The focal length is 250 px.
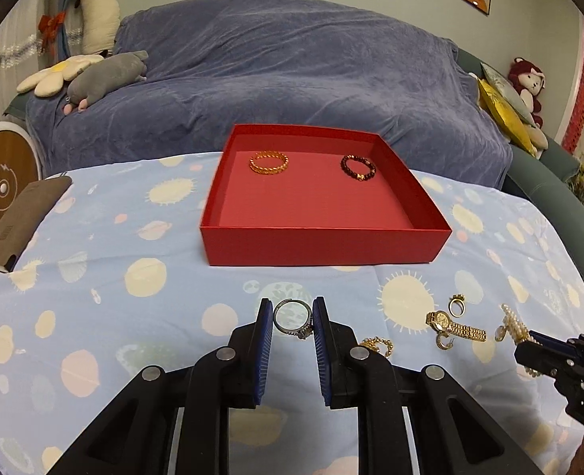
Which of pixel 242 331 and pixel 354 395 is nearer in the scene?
pixel 354 395

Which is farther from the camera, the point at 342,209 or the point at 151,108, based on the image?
the point at 151,108

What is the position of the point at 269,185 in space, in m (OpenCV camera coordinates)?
(-0.030, -0.068, 0.321)

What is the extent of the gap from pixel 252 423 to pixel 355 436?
73 millimetres

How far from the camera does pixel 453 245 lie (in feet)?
0.90

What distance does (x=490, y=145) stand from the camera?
801mm

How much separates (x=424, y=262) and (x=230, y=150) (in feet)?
0.94

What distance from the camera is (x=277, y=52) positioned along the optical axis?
876 millimetres

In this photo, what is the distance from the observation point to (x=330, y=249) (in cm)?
21.6

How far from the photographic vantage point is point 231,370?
0.236 ft

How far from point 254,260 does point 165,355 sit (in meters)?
0.11

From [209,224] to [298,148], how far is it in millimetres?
235

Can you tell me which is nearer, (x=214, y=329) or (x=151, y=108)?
(x=214, y=329)

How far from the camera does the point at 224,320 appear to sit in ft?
0.61

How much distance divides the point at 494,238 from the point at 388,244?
0.25 m

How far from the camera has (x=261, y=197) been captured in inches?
11.91

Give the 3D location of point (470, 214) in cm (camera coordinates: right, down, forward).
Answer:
(29.7, -4.0, 33.5)

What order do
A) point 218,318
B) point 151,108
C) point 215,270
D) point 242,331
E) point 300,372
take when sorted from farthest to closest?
point 151,108 > point 215,270 > point 218,318 > point 300,372 > point 242,331

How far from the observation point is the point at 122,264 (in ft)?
0.68

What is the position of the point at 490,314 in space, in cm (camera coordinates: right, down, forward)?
(22.6, 8.5, 20.4)

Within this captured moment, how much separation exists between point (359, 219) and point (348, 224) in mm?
18

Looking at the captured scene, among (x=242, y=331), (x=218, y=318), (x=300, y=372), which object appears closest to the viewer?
(x=242, y=331)

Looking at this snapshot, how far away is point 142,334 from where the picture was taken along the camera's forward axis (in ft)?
0.54
